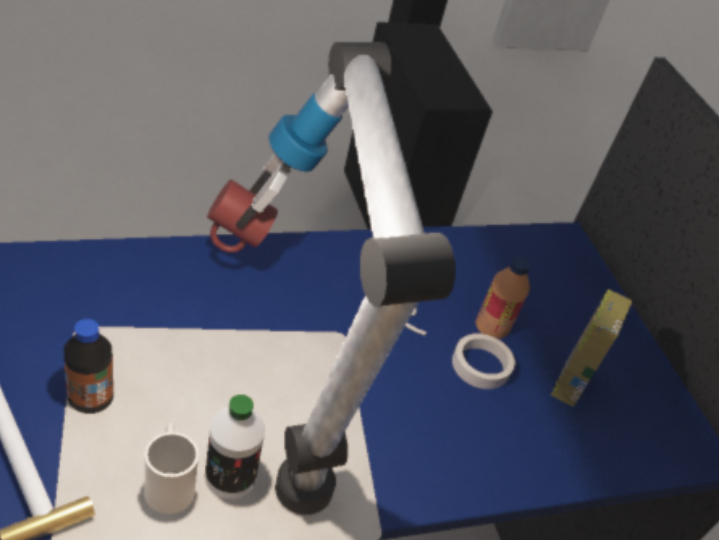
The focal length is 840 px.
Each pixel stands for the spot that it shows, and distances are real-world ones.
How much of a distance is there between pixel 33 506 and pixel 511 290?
2.519 ft

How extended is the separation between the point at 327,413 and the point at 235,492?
0.756 ft

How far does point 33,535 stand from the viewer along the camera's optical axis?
0.98 metres

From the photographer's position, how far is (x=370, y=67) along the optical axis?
3.519 ft

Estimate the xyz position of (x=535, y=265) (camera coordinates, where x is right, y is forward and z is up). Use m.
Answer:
(0.325, 1.569, 0.006)

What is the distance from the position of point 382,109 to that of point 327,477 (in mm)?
480

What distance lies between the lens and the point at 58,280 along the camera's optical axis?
1312mm

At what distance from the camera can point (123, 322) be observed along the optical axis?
1275 mm

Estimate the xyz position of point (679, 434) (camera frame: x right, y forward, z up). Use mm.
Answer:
(507, 1332, -260)

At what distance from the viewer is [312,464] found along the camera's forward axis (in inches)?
40.20

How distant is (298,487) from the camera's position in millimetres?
1077

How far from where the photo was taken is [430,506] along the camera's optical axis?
1.14 m

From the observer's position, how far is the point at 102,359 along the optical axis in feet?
3.56

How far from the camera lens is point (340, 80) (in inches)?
43.72

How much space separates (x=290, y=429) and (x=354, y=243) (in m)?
0.55

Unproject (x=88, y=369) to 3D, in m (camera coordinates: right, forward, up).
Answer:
(-0.353, 1.076, -0.129)
